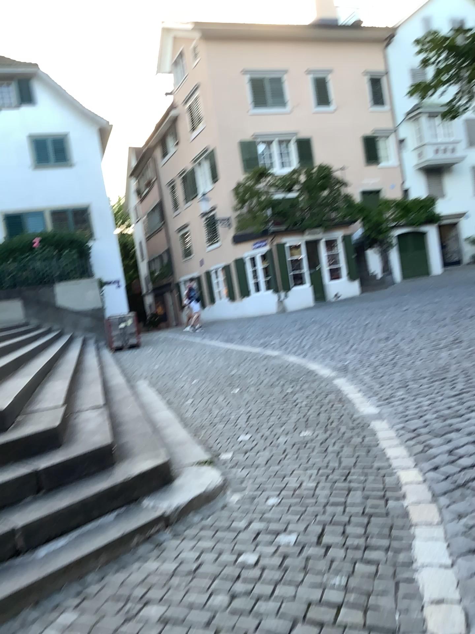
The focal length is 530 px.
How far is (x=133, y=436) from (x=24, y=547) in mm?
1583

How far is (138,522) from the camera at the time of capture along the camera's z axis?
2.83 meters

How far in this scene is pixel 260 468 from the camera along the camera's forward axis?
367cm

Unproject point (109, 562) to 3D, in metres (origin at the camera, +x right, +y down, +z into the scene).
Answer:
(-0.63, 1.24, 2.60)

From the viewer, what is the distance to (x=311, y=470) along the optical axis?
350 centimetres

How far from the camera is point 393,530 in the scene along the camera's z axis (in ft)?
8.54

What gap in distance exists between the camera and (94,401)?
190 inches

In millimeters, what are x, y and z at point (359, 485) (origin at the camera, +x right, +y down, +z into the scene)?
(735, 1052, 3180)

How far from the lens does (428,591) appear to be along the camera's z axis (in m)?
2.08

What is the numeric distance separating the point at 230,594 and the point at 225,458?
174 cm

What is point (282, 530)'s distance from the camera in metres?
2.72

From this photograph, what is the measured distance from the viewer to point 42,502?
2.89 meters

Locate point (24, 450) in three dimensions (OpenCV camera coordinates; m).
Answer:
(-1.34, 0.89, 3.36)

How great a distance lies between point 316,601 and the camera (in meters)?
2.09

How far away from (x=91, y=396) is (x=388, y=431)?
8.83 ft

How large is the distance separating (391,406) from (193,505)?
2.31 metres
